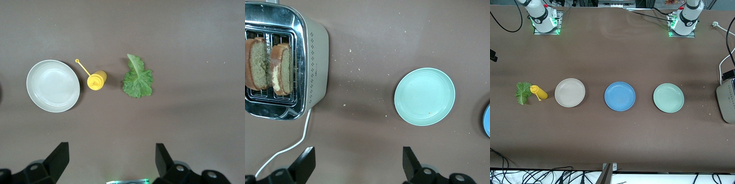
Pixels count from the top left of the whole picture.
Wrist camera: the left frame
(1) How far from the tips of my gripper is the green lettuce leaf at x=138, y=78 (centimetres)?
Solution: Approximately 39.7 centimetres.
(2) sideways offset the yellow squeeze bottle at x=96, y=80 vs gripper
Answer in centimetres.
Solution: 6.2 centimetres left.
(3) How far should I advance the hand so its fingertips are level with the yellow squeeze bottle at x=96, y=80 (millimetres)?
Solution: Approximately 261 millimetres.
